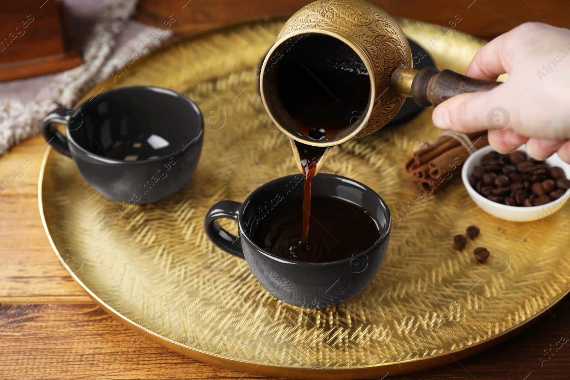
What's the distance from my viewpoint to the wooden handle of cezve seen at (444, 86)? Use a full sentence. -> The distance from the camera to the wooden handle of cezve seen at (444, 86) comes out to 39.5 cm.
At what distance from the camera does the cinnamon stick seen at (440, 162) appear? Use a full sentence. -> The depth of the cinnamon stick seen at (440, 162) is 51.2 cm.
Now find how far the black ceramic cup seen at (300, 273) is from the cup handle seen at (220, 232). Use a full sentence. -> Measured in 3D, the distance from the cup handle seen at (220, 232) to the black ceramic cup seen at (300, 273) is 6.9 cm.
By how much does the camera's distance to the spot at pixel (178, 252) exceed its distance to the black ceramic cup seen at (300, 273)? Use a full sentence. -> Compared with the black ceramic cup seen at (300, 273), the spot at pixel (178, 252) is farther from the lens by 8.4 cm.
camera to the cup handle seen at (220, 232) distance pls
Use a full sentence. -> In camera coordinates, the cup handle seen at (220, 232) has a depth of 44.2 cm.
